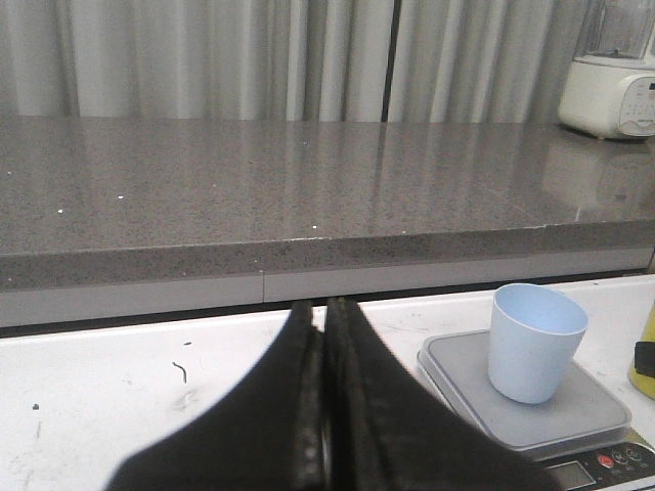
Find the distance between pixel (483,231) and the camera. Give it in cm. 64
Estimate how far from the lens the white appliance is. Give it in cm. 114
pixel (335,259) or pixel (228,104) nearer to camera pixel (335,259)
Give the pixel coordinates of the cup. (534,343)
